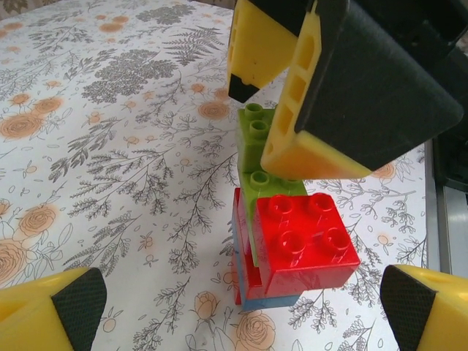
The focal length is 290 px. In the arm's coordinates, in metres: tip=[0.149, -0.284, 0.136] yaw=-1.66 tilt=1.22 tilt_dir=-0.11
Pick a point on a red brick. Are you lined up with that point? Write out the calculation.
Red brick: at (307, 242)
Going straight down, the gripper lands: below the picture
Offset right in the picture ~ 0.024 m
Offset up in the picture ~ 0.014 m
Picture right, in the arm's axes = (cos(yaw), sin(yaw)) = (cos(-1.66), sin(-1.66)) = (-0.089, -0.996)
Picture up, in the arm's axes = (-sin(yaw), cos(yaw)) = (0.996, -0.089)
Move = offset right * picture right + offset up * picture up = 0.024 * (-0.089, -0.996) + 0.014 * (0.996, -0.089) = (0.012, -0.025) m
Goal = tip + move = (0.149, -0.284) + (0.012, -0.025) = (0.161, -0.309) m
Length of the move = sqrt(0.012**2 + (-0.025)**2) = 0.028 m
Lined up (within 0.02 m)? 0.028 >= 0.02, so no
